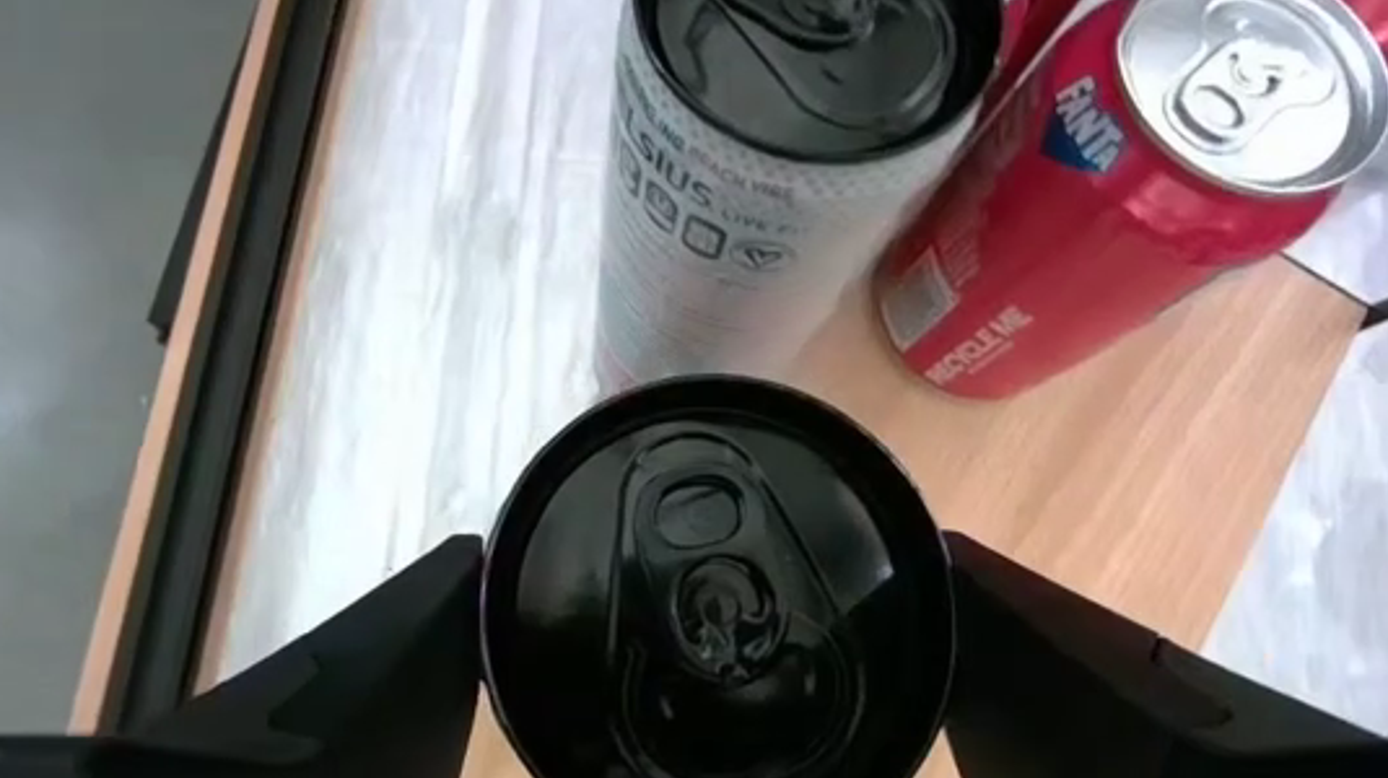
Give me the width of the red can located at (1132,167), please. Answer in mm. 59mm, roughly.
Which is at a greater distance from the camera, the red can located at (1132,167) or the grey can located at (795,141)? It's the red can.
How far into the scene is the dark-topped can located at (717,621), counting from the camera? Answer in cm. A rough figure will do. The depth is 9cm.
